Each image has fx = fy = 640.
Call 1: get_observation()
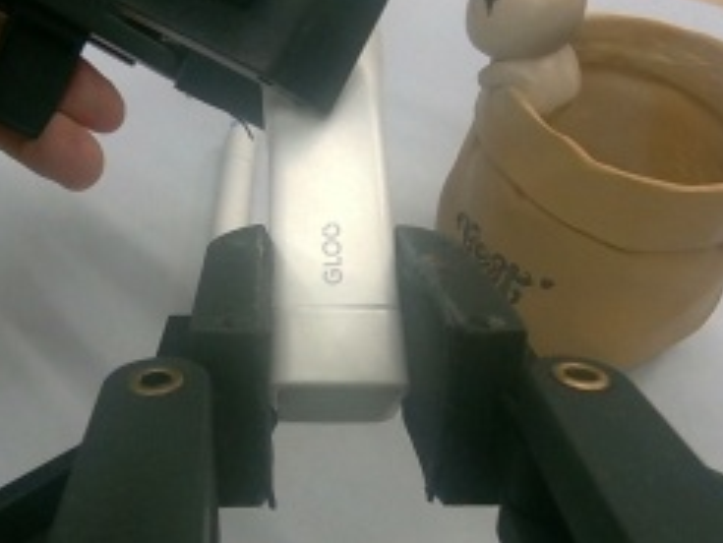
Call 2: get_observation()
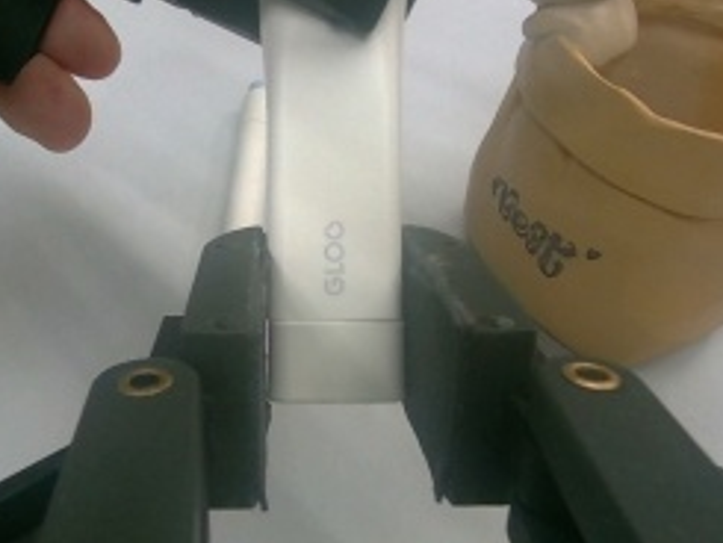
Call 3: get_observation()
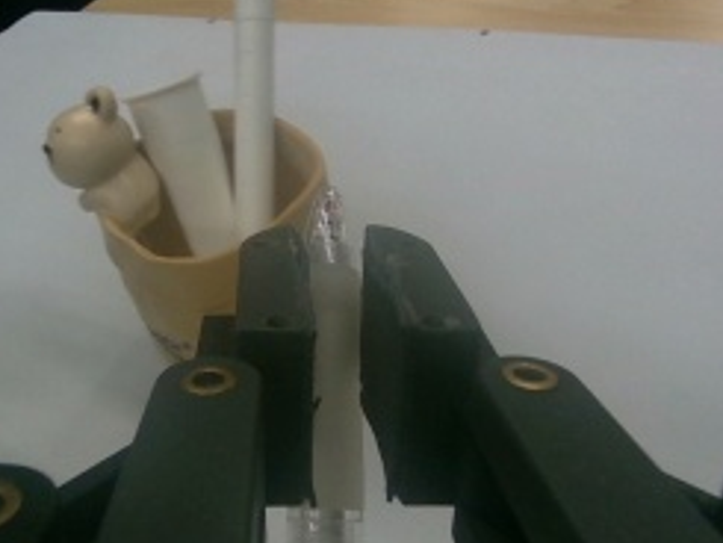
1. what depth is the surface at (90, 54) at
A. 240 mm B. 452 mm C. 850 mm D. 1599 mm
B
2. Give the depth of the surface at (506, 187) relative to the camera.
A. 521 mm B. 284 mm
B
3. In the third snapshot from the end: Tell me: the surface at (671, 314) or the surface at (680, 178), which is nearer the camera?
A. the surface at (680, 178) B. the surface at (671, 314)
B
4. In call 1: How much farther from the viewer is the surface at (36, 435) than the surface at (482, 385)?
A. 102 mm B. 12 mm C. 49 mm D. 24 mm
A
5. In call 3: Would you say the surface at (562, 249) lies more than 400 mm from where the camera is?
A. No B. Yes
A
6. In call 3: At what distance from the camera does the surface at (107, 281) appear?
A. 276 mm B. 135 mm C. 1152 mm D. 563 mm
A
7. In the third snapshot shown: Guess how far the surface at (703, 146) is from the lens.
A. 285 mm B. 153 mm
A
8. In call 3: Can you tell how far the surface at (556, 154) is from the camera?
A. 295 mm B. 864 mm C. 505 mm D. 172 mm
A
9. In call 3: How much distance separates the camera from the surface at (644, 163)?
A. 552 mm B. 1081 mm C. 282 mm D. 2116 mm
C
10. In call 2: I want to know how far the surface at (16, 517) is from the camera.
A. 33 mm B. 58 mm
B
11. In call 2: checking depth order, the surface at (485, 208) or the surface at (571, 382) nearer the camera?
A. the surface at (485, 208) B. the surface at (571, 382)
B
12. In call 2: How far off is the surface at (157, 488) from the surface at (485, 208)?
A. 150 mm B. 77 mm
A
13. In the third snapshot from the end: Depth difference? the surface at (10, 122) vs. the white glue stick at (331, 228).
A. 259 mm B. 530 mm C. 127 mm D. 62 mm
D
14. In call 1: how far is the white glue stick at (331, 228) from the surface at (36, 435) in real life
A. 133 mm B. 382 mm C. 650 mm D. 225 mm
A
